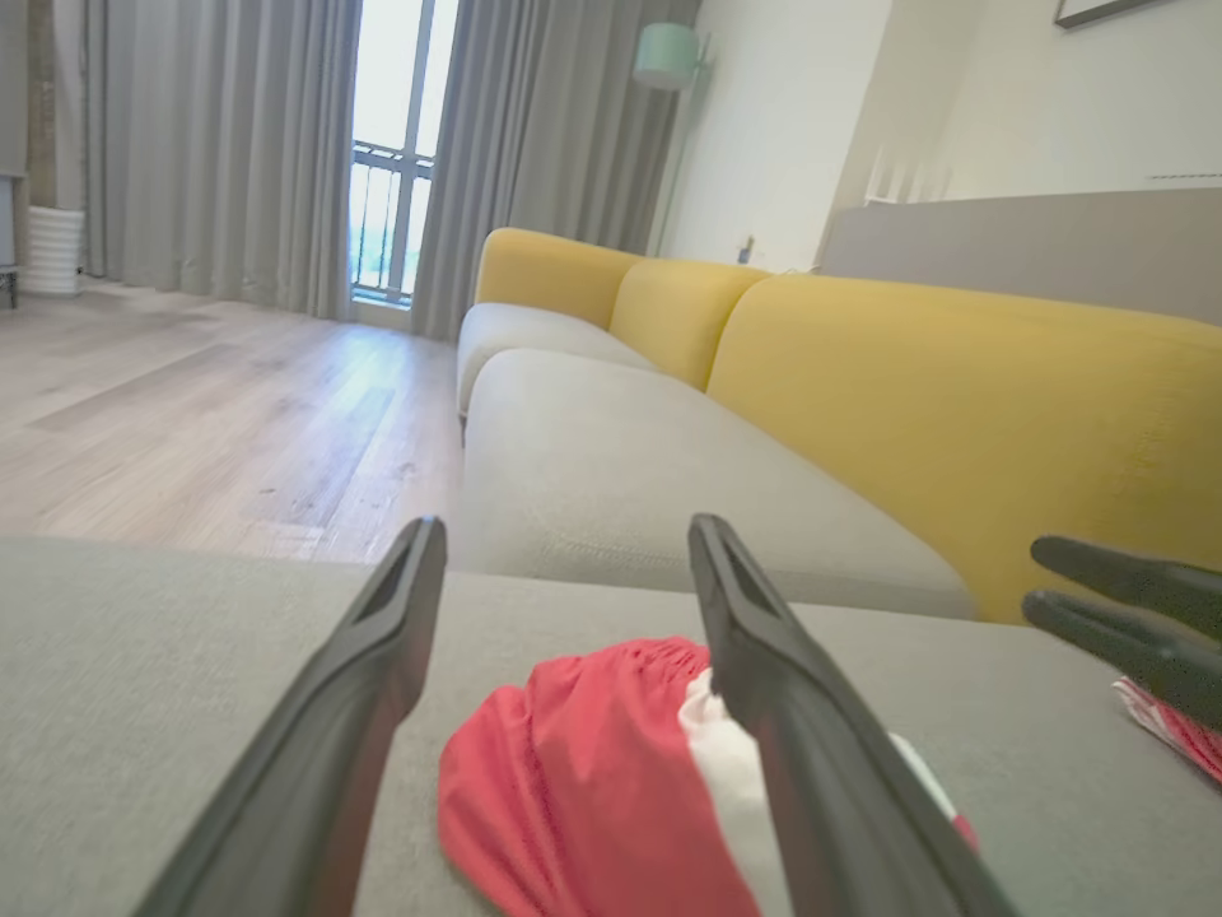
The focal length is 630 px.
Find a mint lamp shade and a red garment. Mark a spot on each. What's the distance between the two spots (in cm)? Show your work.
Mint lamp shade: at (667, 52), depth ≈ 277.9 cm
Red garment: at (577, 813), depth ≈ 19.3 cm
Gap in the image plane ≈ 212.2 cm
Depth gap = 277.9 - 19.3 = 258.6 cm
Distance = √(gap in the image plane² + depth gap²) = √(212.2² + 258.6²) = 334.5 cm
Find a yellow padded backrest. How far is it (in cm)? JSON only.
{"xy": [1024, 418], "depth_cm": 74.7}
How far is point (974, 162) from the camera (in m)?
1.62
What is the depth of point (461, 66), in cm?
315.0
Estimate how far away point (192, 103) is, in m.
3.00
